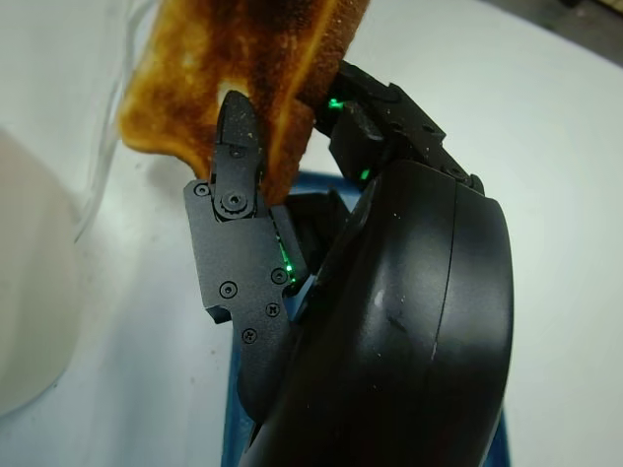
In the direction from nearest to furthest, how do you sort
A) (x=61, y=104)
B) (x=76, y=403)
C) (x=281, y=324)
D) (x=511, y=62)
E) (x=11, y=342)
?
(x=281, y=324), (x=11, y=342), (x=76, y=403), (x=61, y=104), (x=511, y=62)

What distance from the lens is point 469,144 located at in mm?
255

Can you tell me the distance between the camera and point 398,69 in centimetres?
26.3

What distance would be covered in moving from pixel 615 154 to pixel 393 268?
38.7 centimetres

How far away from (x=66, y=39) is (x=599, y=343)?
0.45 metres

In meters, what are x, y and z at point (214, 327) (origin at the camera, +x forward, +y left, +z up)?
(0.165, 0.055, -0.053)

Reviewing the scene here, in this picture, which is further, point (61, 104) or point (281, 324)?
point (61, 104)

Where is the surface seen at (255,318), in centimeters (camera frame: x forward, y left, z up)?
(7.1, 1.3, -2.0)

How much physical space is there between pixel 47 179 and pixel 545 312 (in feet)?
1.08

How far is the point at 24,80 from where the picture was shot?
0.18 metres

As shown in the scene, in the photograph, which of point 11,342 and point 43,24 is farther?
point 43,24

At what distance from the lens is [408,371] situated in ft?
0.17

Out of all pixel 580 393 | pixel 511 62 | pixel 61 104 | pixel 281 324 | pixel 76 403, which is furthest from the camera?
pixel 511 62

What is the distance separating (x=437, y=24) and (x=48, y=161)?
0.35 metres

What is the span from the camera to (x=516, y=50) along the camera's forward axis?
0.31 meters

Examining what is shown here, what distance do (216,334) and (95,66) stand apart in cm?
19.6

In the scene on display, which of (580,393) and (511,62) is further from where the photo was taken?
(511,62)

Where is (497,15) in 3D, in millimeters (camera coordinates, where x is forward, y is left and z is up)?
(323, -204, 240)

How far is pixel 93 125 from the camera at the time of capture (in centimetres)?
18.0

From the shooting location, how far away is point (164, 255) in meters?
0.17

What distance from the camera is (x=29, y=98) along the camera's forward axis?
17.4 cm

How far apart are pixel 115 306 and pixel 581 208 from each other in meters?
0.36

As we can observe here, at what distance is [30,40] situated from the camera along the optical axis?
18.5 centimetres
